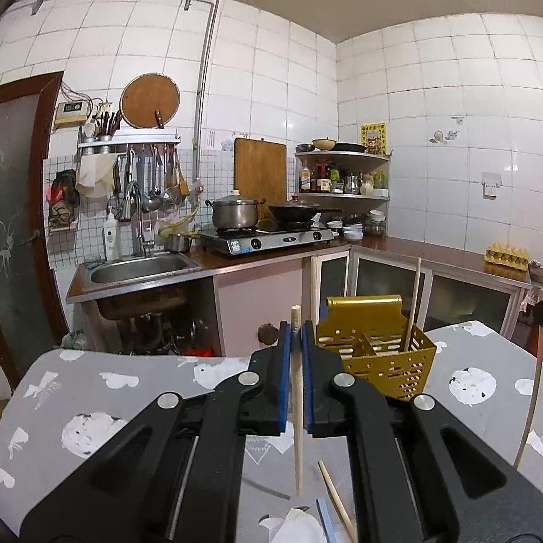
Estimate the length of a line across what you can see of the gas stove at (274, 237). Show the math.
True span ≈ 78.7 cm
Endpoints: (201, 240), (333, 236)
Span in the image = √((333 − 201)² + (240 − 236)²) = 132 px
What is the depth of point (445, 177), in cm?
155.8
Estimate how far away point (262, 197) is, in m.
1.753
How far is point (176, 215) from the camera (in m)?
1.375
